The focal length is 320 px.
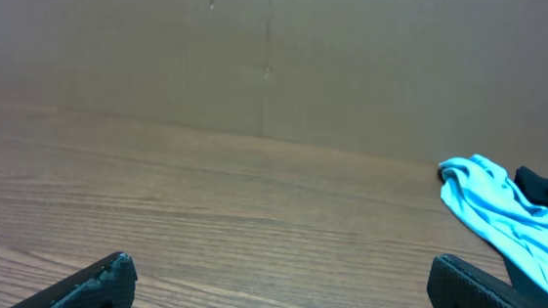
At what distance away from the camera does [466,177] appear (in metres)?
0.47

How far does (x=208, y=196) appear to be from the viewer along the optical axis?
0.45m

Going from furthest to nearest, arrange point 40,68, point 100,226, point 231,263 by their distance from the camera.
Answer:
point 40,68 > point 100,226 > point 231,263

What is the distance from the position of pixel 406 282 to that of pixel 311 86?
0.37 m

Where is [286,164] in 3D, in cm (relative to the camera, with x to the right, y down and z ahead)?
(2.3, 1.9, 55.3)

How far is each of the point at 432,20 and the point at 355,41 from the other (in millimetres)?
127

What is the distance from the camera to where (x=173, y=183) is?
46.8 cm

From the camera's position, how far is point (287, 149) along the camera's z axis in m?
0.61

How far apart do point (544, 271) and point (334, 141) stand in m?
0.37

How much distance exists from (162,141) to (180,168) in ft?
0.36

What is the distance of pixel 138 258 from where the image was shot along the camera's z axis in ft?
1.09

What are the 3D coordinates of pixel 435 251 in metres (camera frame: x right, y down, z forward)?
(0.200, 0.121, 0.385)

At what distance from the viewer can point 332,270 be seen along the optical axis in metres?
0.34

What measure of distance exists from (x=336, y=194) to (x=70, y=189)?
14.68 inches

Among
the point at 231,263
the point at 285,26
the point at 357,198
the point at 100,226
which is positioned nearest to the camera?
the point at 231,263

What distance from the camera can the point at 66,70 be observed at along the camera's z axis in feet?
2.12

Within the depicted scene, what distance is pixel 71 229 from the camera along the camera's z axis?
36.3 centimetres

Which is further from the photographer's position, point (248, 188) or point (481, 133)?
point (481, 133)

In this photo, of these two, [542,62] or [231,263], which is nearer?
[231,263]

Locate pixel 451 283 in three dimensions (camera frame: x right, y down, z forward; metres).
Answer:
(0.047, 0.034, 0.083)

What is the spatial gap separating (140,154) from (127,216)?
0.17 metres

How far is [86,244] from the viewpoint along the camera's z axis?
0.34 m

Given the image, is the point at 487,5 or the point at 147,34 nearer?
the point at 487,5
